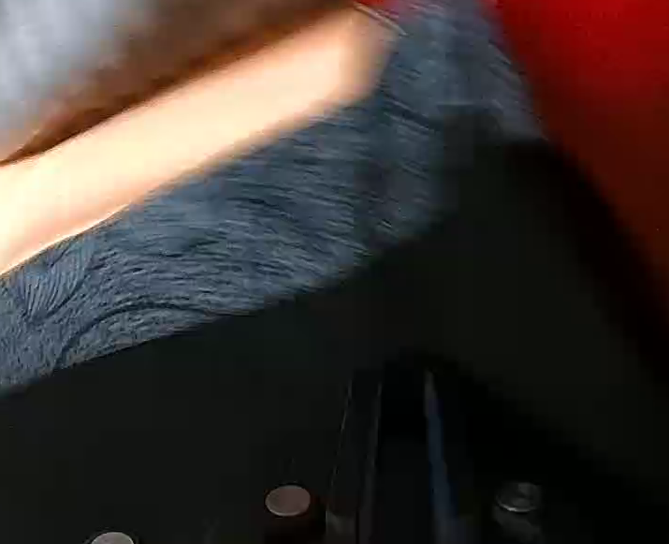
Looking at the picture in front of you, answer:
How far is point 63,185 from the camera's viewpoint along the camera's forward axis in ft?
0.601

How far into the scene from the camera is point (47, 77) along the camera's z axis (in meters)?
0.152

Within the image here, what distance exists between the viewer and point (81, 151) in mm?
182

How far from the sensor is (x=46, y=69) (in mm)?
149

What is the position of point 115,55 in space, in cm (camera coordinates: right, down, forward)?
(-6.7, -6.3, 15.5)

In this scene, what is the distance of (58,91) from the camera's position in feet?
0.526

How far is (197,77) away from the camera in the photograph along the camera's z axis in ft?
0.568

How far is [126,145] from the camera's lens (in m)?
0.178

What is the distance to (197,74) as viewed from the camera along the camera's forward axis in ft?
0.568

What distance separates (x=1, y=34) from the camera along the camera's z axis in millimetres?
131

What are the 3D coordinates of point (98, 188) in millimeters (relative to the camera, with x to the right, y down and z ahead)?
(-79, -27, 180)
